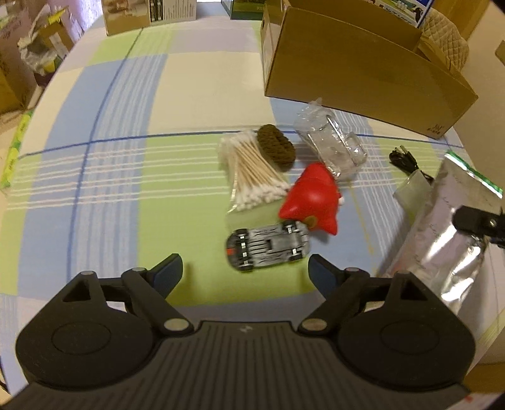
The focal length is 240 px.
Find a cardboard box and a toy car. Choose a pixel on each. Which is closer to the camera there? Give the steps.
Cardboard box: at (347, 53), depth ≈ 20.3 cm
Toy car: at (283, 242), depth ≈ 17.7 cm
Comparison: 17.7 < 20.3
Answer: toy car
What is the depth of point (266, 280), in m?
0.186
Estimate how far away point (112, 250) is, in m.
0.176
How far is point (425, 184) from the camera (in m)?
0.224
